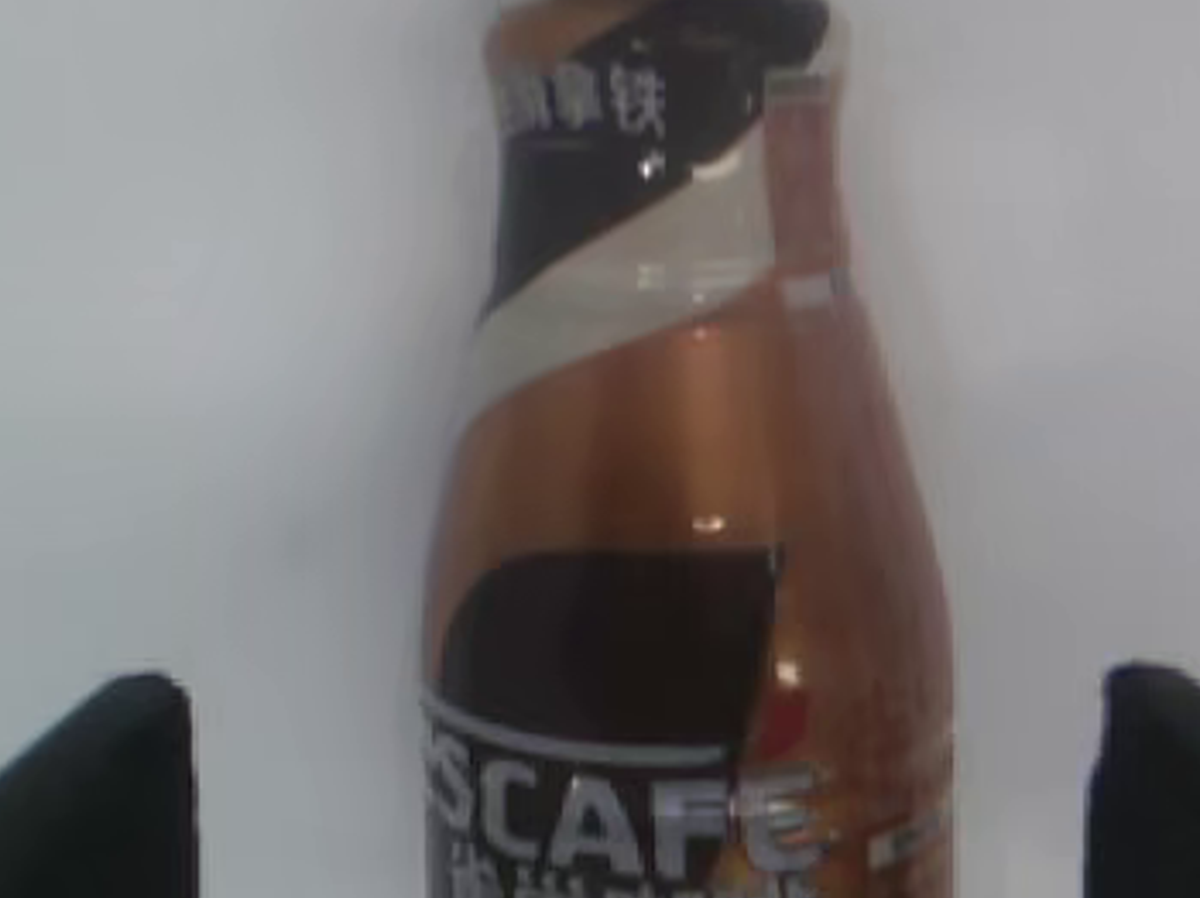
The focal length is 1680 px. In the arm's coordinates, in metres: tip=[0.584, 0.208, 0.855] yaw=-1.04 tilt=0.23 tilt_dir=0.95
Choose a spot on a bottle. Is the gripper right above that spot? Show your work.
Bottle: pixel (690, 694)
Spot straight below the gripper: (677, 619)
Error right in the image ≈ 0.001 m
Error up in the image ≈ -0.008 m
Image right, in the arm's axes = (cos(yaw), sin(yaw)) = (cos(-1.04), sin(-1.04)) = (0.506, -0.862)
Image up, in the arm's axes = (-sin(yaw), cos(yaw)) = (0.862, 0.506)
Move = error right × image right + error up × image up = 0.001 × (0.506, -0.862) + (-0.008) × (0.862, 0.506) = (-0.006, -0.005) m
Target = tip + move = (0.584, 0.208) + (-0.006, -0.005) = (0.578, 0.203) m
Length of the move = √((-0.006)² + (-0.005)²) = 0.008 m
Lined up (within 0.02 m)? 0.008 < 0.02, so yes
